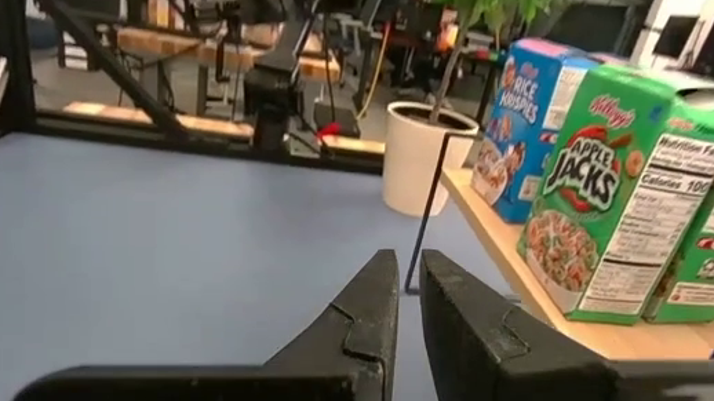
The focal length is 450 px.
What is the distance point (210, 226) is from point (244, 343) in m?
0.199

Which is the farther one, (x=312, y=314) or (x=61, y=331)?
(x=312, y=314)

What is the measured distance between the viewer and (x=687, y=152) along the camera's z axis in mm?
189

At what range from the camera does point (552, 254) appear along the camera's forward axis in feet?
0.821

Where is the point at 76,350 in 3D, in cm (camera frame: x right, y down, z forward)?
(-21.2, 11.4, 34.8)

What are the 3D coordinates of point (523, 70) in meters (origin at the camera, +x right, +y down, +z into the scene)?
(0.123, -0.096, 0.329)

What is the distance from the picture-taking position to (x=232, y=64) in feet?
5.690

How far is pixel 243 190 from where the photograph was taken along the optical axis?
0.641 meters

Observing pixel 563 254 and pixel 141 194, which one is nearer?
pixel 563 254

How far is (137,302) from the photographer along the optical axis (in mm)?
405

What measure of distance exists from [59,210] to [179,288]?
20.2 centimetres

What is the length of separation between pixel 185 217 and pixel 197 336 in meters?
0.208

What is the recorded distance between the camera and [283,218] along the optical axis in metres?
0.589

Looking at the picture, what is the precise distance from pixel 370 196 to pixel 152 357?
0.405 metres

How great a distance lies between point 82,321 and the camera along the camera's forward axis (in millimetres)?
375

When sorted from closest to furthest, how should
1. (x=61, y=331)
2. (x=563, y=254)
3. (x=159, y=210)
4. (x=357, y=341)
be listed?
(x=357, y=341), (x=563, y=254), (x=61, y=331), (x=159, y=210)

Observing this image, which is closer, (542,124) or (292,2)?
(542,124)

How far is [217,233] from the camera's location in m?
0.528

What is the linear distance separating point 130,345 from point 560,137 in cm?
34.7

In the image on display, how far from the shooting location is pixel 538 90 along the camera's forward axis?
30.6 centimetres

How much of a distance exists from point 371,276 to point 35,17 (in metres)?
0.756

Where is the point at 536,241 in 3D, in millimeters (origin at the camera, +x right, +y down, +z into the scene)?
(108, 25, 267)

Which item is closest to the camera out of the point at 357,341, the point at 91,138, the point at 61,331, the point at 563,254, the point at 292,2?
the point at 357,341
